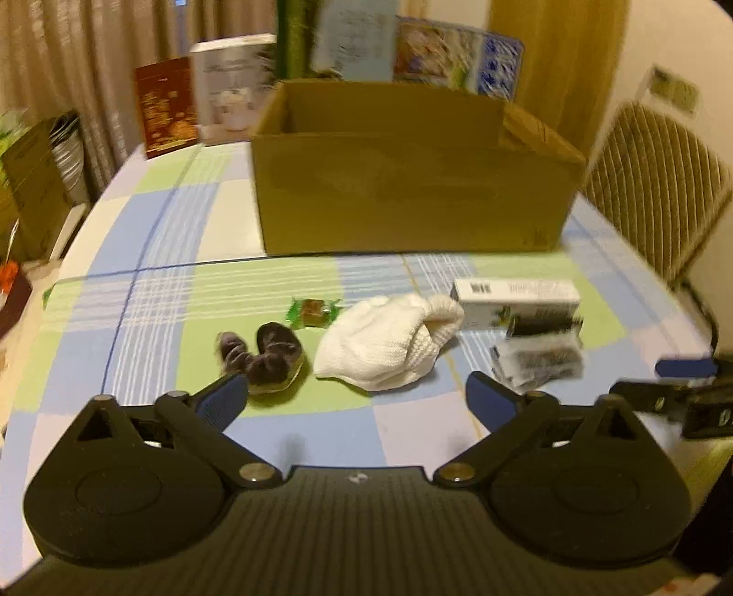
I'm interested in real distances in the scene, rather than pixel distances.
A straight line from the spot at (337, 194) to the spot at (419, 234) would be 9.5cm long.
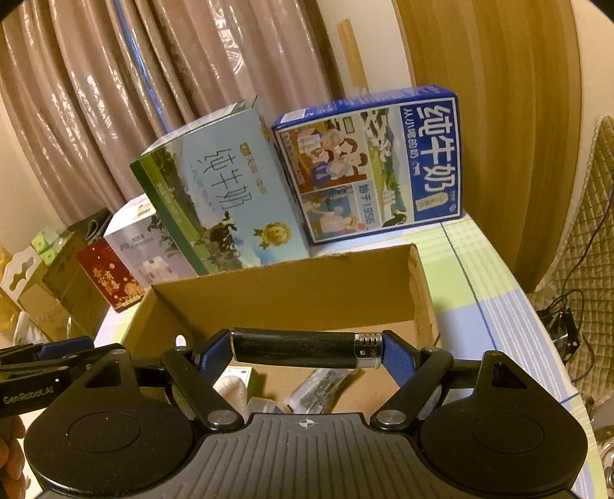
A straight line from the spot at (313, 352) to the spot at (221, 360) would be 4.0cm long.
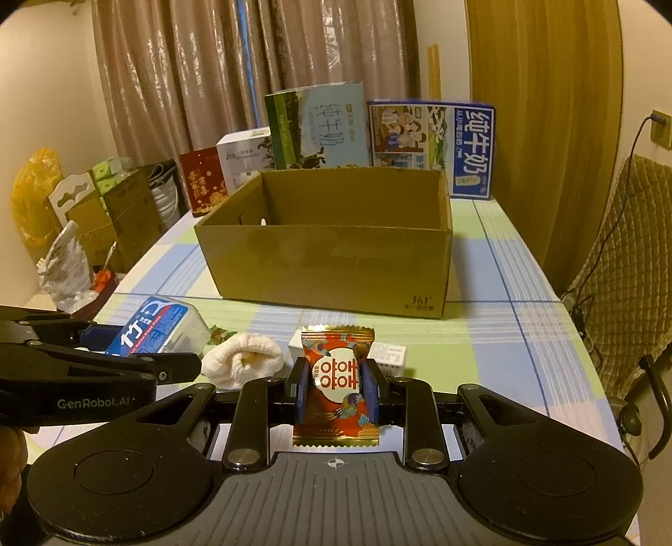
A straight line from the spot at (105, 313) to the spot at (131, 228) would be 88.4cm long.
